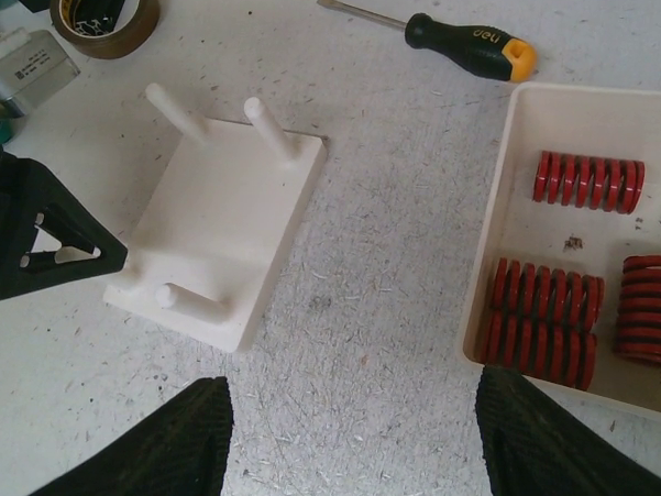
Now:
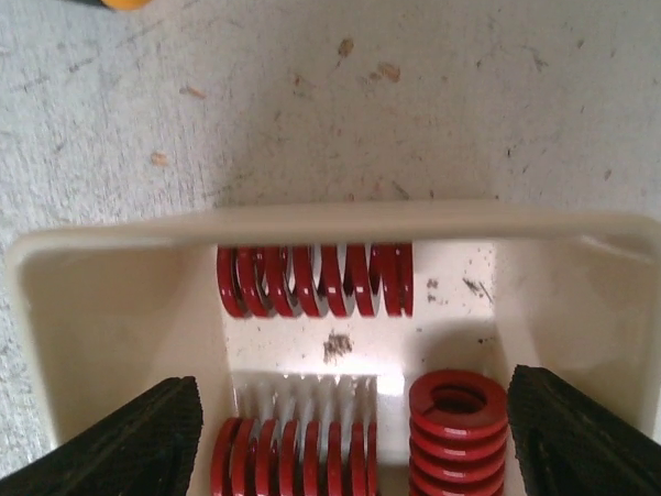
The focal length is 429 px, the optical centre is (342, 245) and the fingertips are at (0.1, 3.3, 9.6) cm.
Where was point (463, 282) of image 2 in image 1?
[659, 223]
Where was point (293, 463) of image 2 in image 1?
[548, 289]
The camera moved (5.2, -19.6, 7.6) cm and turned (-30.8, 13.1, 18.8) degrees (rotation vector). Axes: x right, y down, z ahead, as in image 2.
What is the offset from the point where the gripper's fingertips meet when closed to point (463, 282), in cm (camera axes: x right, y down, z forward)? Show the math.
Match in image 1: (659, 223)
Lens distortion: small
Without the rotation = (659, 223) rotated by (30.8, -13.1, -18.8) degrees = (519, -122)
Parallax in y = -122 − 282 = -404 px
Pixels from centre = -122 − 245 = -367 px
Depth = (focal length × move down − pixels from centre × move ahead) ÷ parallax = (429 × (-19.6) − (-367) × 7.6) ÷ (-404) = (-8408.4 − (-2789.2)) ÷ (-404) = -5619.2 ÷ (-404) = 13.9 cm
Right of the camera = (x − centre x) × depth ÷ focal length = (463 − 342) × 13.9 ÷ 429 = 3.9 cm
Down from the camera = (y − centre y) × depth ÷ focal length = (282 − 245) × 13.9 ÷ 429 = 1.2 cm
Offset = (right, down, depth) − fingertips = (3.9, 1.2, 13.9) − (0.1, 3.3, 9.6) = (3.8, -2.1, 4.3) cm
Between the fingers? no
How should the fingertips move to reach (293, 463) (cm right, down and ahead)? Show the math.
Match in image 1: (548, 289)
Lens distortion: small
Without the rotation = (548, 289) rotated by (30.8, -13.1, -18.8) degrees = (419, -5)
Parallax in y = -5 − 463 = -468 px
Pixels from centre = -5 − 245 = -250 px
Depth = (focal length × move down − pixels from centre × move ahead) ÷ parallax = (429 × (-19.6) − (-250) × 7.6) ÷ (-468) = (-8408.4 − (-1900)) ÷ (-468) = -6508.4 ÷ (-468) = 13.9 cm
Right of the camera = (x − centre x) × depth ÷ focal length = (293 − 342) × 13.9 ÷ 429 = -1.6 cm
Down from the camera = (y − centre y) × depth ÷ focal length = (463 − 245) × 13.9 ÷ 429 = 7.1 cm
Offset = (right, down, depth) − fingertips = (-1.6, 7.1, 13.9) − (0.1, 3.3, 9.6) = (-1.7, 3.8, 4.3) cm
Between the fingers? no
